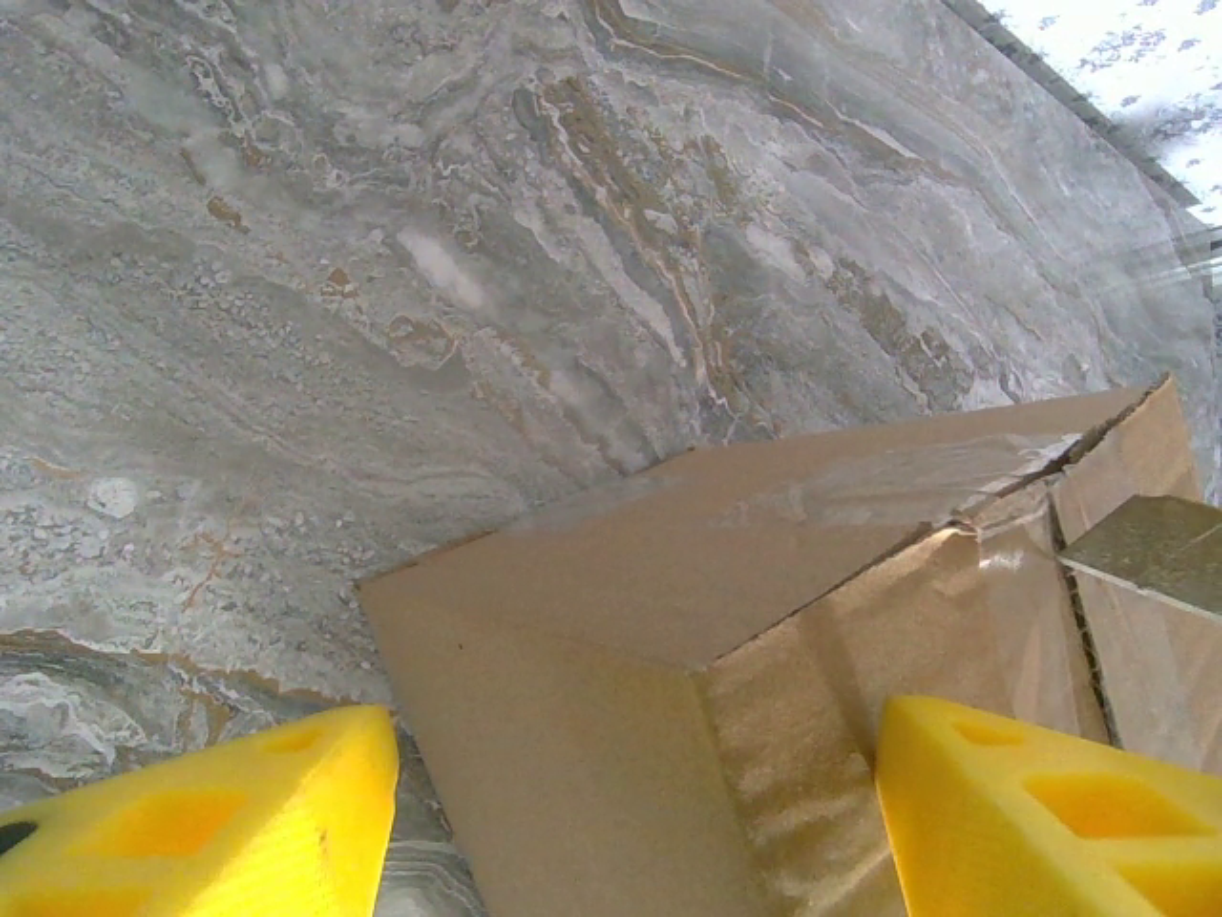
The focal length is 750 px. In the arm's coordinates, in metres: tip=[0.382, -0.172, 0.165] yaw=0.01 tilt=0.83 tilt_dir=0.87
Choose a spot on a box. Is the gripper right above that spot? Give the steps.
Box: at (642, 677)
Where the gripper would land: (630, 741)
Offset right in the picture ≈ 0.004 m
Offset up in the picture ≈ 0.007 m
Picture right, in the arm's axes = (cos(yaw), sin(yaw)) = (cos(0.01), sin(0.01)) = (1.000, 0.010)
Picture up, in the arm's axes = (-sin(yaw), cos(yaw)) = (-0.010, 1.000)
Move = offset right * picture right + offset up * picture up = 0.004 * (1.000, 0.010) + 0.007 * (-0.010, 1.000) = (0.004, 0.007) m
Goal = tip + move = (0.382, -0.172) + (0.004, 0.007) = (0.386, -0.165) m
Distance to move = sqrt(0.004^2 + 0.007^2) = 0.008 m
Lined up (within 0.02 m)? 0.008 < 0.02, so yes
